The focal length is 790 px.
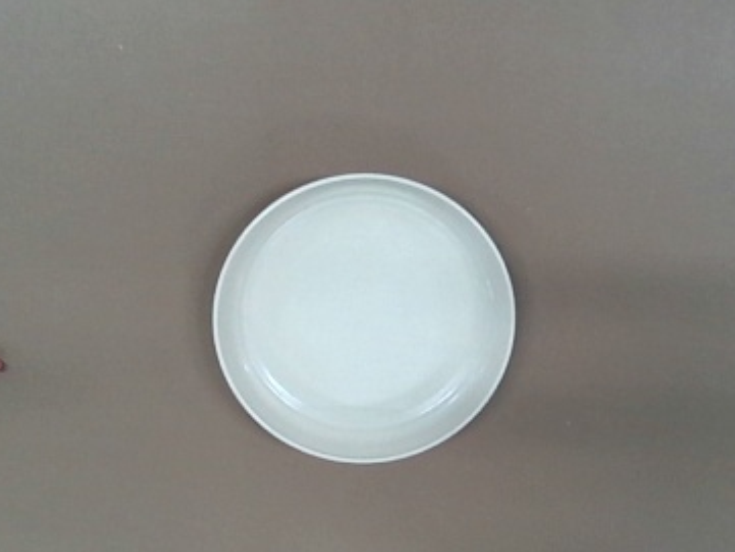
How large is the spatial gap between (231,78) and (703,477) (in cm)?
43.9

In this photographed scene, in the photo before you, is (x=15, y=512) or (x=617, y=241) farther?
(x=15, y=512)

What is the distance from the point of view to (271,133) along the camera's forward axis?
20.12 inches

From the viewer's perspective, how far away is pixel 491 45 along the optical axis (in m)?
0.501

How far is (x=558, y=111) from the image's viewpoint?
512 millimetres

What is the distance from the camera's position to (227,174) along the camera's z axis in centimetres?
51.6

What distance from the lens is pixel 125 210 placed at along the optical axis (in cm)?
52.0

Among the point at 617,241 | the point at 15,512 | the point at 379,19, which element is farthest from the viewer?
the point at 15,512

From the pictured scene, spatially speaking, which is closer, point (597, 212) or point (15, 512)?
point (597, 212)

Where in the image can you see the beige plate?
[363, 314]

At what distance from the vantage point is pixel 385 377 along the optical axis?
0.547 meters

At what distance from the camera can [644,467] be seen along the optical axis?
1.877 ft

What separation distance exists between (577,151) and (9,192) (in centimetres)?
37.0

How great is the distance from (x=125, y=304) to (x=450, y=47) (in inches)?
10.72

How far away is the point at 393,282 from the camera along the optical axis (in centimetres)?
53.1

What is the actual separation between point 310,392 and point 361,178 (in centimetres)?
15.5

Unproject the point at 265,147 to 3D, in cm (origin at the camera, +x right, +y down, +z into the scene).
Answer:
(-6.6, -8.2, 51.3)

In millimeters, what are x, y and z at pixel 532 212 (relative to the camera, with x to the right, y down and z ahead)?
(109, -41, 526)
